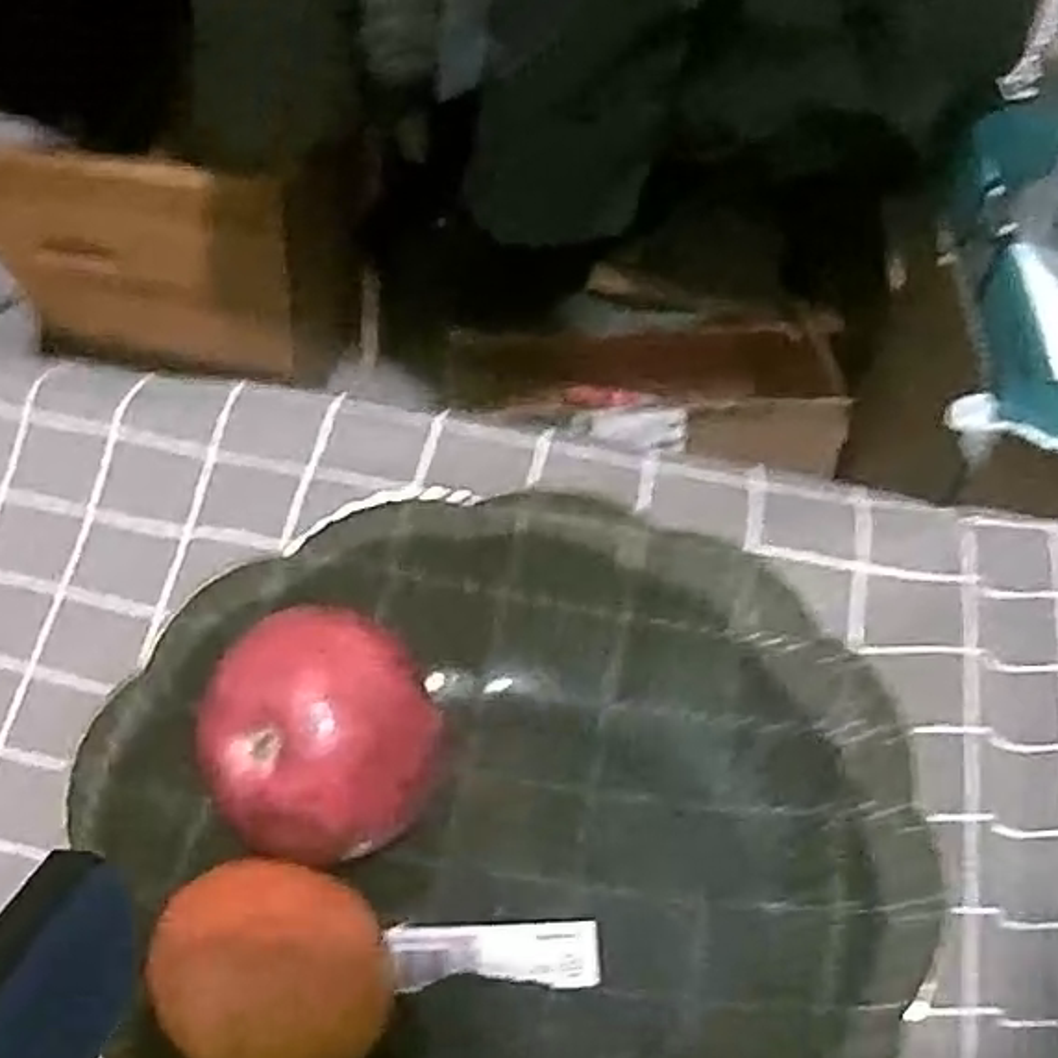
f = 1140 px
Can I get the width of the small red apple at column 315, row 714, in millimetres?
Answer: around 67 millimetres
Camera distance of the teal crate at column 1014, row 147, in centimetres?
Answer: around 66.5 centimetres
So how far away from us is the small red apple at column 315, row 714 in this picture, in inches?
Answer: around 11.7 inches
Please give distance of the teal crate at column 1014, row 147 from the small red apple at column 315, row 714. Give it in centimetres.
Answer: around 58.3 centimetres
